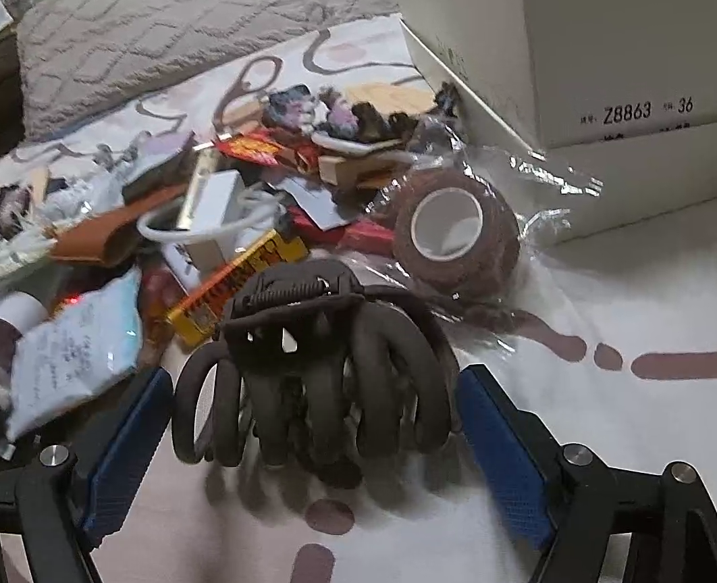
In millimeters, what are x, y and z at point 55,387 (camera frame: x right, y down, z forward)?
(-129, 45, 143)

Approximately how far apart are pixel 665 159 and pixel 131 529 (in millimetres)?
258

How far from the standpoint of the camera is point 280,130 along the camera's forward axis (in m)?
0.259

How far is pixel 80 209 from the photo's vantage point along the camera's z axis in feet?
0.896

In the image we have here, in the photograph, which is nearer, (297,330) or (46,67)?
(297,330)

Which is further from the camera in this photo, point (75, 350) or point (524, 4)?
point (75, 350)

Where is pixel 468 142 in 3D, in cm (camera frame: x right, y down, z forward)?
(6.7, -8.7, 23.1)

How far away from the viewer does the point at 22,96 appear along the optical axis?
23.86 inches

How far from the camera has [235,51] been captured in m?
0.596

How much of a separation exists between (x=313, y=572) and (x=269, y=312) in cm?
7.7

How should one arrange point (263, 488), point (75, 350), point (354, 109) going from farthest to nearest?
point (354, 109)
point (75, 350)
point (263, 488)

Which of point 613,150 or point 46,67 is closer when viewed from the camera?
point 613,150

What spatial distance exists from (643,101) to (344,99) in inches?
7.76

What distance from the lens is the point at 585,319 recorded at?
13.7cm

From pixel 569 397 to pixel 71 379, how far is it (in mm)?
189

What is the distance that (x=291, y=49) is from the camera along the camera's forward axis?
0.436 metres

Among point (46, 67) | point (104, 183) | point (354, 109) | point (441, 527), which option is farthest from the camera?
point (46, 67)

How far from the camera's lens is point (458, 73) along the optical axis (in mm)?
216

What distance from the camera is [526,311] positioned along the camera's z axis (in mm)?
146

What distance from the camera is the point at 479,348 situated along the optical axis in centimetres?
14.2

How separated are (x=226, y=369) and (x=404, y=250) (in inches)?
3.11

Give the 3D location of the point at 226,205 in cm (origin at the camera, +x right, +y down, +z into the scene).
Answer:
(-6.9, -4.5, 20.9)

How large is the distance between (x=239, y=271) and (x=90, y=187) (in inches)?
8.11
